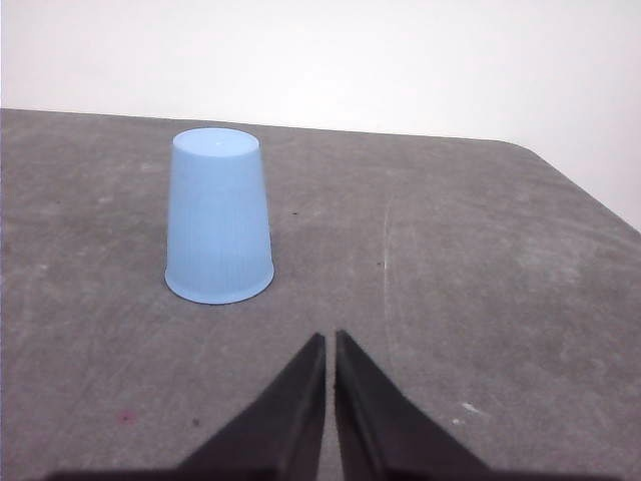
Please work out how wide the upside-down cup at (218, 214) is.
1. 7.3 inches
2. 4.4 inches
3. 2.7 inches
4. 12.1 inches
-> 3.
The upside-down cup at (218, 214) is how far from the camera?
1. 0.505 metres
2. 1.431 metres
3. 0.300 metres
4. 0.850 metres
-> 3.
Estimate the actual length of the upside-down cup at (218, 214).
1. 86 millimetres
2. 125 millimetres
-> 2.
